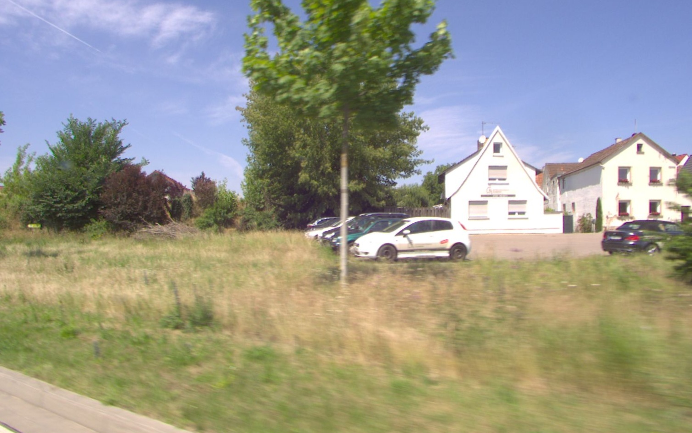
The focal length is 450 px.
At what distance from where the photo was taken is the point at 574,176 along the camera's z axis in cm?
4569

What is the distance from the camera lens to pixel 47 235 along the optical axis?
25.0 metres

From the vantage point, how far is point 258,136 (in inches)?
1141

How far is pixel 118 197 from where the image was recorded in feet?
97.8

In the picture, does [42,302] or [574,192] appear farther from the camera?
[574,192]

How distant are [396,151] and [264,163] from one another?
8.94 meters

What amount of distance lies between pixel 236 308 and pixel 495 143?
110 ft

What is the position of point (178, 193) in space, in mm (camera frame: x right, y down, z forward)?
(-12701, -1688, 34273)

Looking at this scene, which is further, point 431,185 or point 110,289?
point 431,185

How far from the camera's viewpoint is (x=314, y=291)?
712 centimetres

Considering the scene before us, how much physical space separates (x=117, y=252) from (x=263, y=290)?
13433mm

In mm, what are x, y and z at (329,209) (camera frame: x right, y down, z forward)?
(-1331, -509, 36395)

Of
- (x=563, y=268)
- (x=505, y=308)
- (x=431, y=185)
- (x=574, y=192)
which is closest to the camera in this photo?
(x=505, y=308)

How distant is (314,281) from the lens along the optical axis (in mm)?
7476

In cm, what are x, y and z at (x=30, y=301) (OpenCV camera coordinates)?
(-565, 147, 804)

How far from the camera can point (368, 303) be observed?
5.77 metres

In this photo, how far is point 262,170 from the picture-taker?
33.0 m

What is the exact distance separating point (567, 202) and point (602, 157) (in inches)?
358

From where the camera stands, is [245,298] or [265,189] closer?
[245,298]

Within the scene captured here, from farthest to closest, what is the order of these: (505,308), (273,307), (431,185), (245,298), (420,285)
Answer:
(431,185) > (420,285) > (245,298) > (273,307) > (505,308)

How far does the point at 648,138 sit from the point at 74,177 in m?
44.5

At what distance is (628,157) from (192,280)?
40538mm

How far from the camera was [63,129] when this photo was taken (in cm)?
3256
